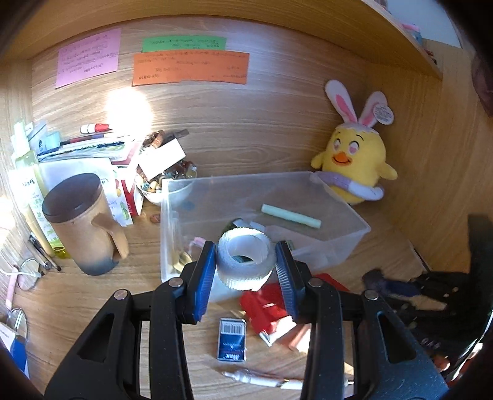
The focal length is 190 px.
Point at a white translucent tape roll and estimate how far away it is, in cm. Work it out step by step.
Pixel: (247, 242)
Endpoints: (246, 227), (246, 290)
Apparent span = 290 - 227 = 63 px
Actual span ~ 4.2 cm
Depth = focal length * actual span / apparent span = 190 * 4.2 / 63 = 12.7 cm
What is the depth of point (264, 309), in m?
0.162
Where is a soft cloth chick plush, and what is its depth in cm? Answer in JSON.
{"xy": [353, 164], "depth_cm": 32.4}
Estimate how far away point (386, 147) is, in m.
0.340
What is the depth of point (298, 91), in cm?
34.0
